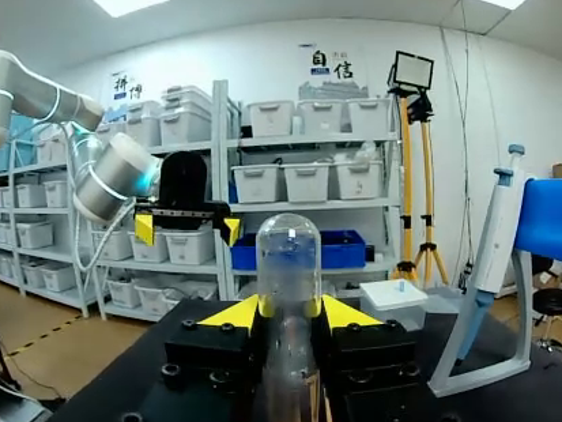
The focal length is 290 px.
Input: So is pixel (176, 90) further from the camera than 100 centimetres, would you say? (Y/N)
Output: Y
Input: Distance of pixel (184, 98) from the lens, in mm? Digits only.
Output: 1812
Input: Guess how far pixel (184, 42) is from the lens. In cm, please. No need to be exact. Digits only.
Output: 234
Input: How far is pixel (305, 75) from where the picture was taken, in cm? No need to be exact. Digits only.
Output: 225
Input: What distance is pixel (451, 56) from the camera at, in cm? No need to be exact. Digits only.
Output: 209
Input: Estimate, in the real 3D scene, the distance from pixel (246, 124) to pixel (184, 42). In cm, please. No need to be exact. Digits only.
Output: 116
